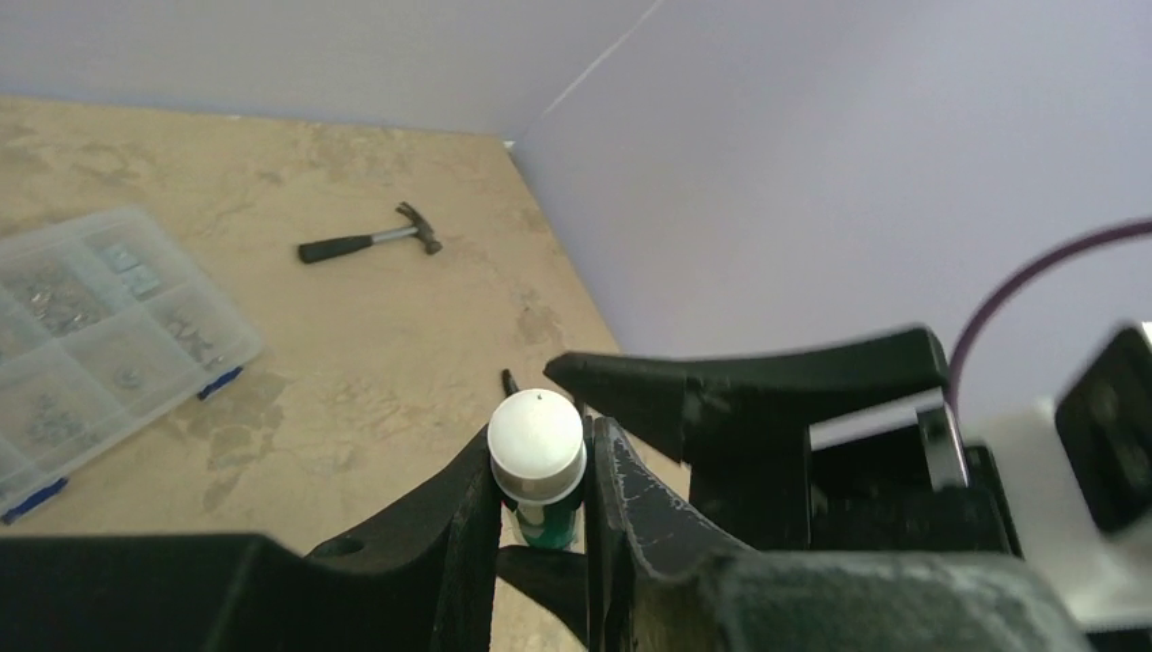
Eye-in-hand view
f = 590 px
Q: Using depth, how far is the hammer located at (314, 251) from the glue stick located at (538, 451) in mm? Digits only.
A: 510
Q: The glue stick: how wide in mm? Digits only.
A: 18
Q: I want the one farther from the camera, the hammer or the glue stick.
A: hammer
